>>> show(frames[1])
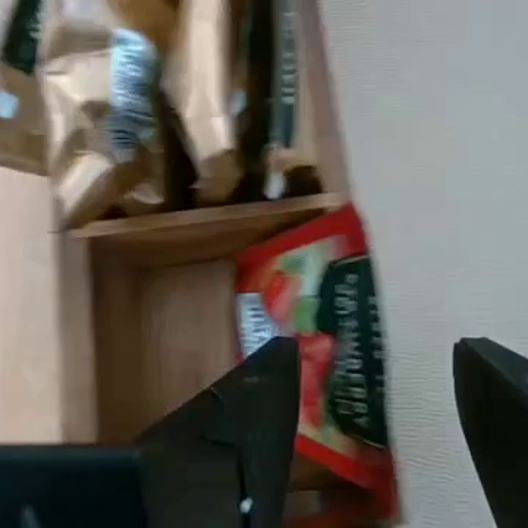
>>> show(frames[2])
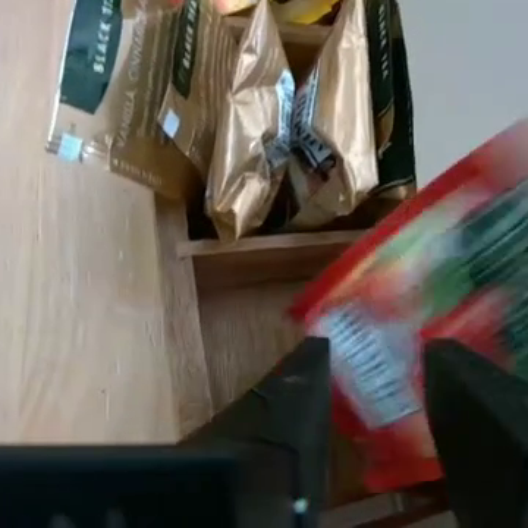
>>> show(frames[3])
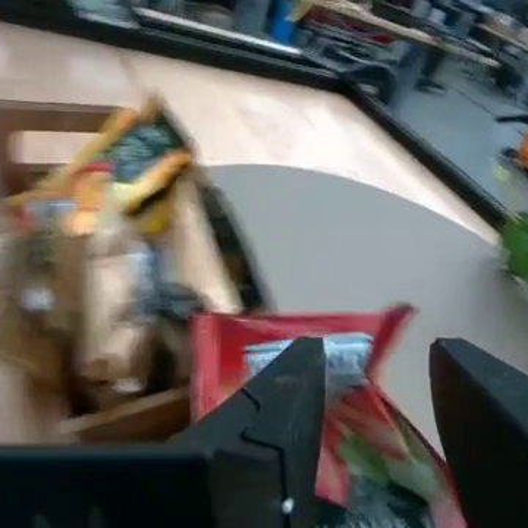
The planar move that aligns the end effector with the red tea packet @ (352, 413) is 5 mm to the left and 23 mm down.
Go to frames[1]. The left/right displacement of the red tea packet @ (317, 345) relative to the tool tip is 14 mm to the left.
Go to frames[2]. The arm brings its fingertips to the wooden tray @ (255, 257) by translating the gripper 33 mm to the left, 9 mm up and 37 mm forward.
